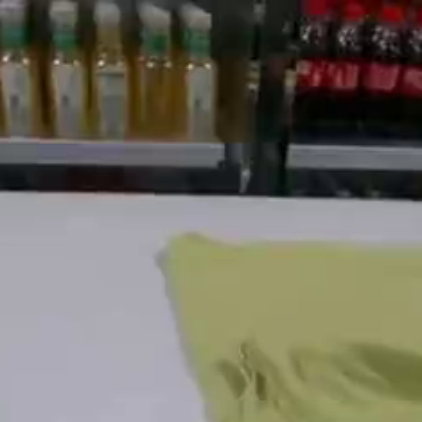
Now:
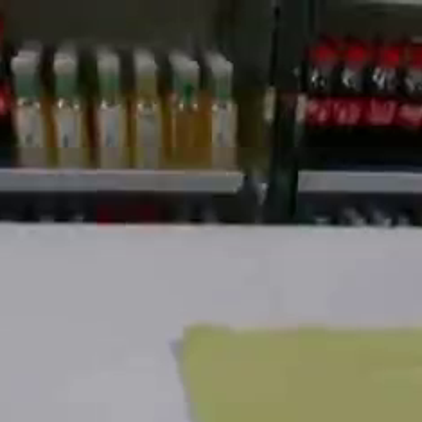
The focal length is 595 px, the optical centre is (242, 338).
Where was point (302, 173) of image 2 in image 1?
[292, 147]
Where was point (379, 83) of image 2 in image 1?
[381, 44]
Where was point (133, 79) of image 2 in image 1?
[94, 29]
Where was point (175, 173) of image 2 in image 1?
[144, 144]
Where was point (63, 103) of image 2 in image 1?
[9, 56]
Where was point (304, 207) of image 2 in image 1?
[294, 188]
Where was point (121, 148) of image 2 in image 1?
[80, 111]
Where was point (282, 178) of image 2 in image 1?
[269, 155]
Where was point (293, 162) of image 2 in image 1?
[281, 136]
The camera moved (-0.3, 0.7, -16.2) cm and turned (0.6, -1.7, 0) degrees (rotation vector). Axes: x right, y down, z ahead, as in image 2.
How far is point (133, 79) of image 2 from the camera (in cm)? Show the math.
Same point in image 1: (94, 29)
Lens distortion: small
Without the rotation = (94, 29) rotated by (-0.6, 1.7, 0) degrees = (113, 39)
Parallax in y = 39 - 79 = -40 px
Pixels from centre = 39 - 338 = -299 px
Depth = (focal length * move down - pixels from centre * move ahead) / parallax = (595 * 0.7 - (-299) * (-16.2)) / (-40) = (416.5 - 4843.8) / (-40) = -4427.3 / (-40) = 110.7 cm
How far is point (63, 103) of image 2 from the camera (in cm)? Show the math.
Same point in image 1: (9, 56)
Lens distortion: small
Without the rotation = (9, 56) rotated by (-0.6, 1.7, 0) degrees = (30, 67)
Parallax in y = 67 - 103 = -36 px
Pixels from centre = 67 - 338 = -271 px
Depth = (focal length * move down - pixels from centre * move ahead) / parallax = (595 * 0.7 - (-271) * (-16.2)) / (-36) = (416.5 - 4390.2) / (-36) = -3973.7 / (-36) = 110.4 cm
